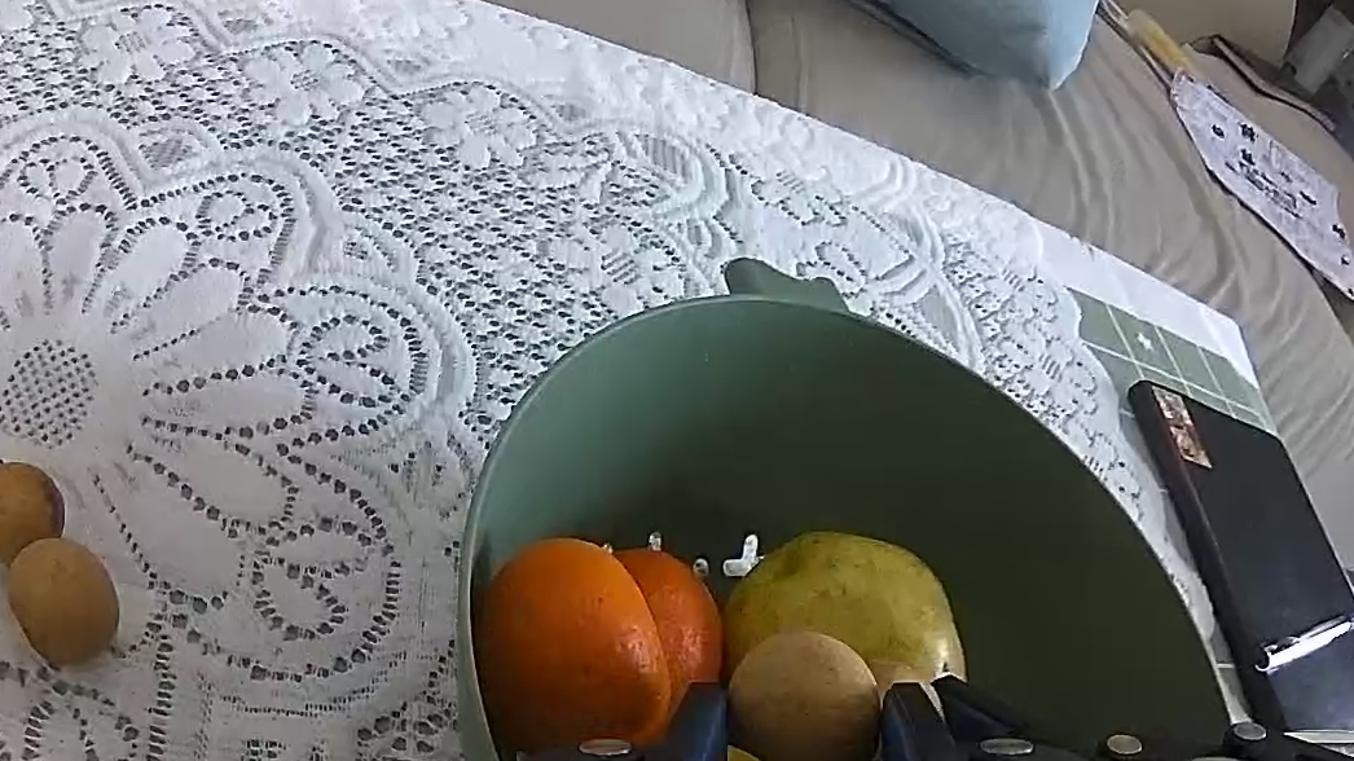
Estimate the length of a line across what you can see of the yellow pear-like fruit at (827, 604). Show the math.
Real span: about 5.4 cm
Edge pixels: (728, 601), (951, 609)
Apparent span = sqrt((951 - 728)^2 + (609 - 601)^2) = 223 px
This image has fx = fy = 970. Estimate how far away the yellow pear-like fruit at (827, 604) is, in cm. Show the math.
Distance = focal length * real span / apparent span = 970 * 5.4 / 223 = 23.5 cm
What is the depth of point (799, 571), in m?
0.229
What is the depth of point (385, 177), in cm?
30.7
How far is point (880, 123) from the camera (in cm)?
57.9
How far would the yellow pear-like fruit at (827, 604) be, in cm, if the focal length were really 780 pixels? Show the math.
Distance = focal length * real span / apparent span = 780 * 5.4 / 223 = 18.9 cm
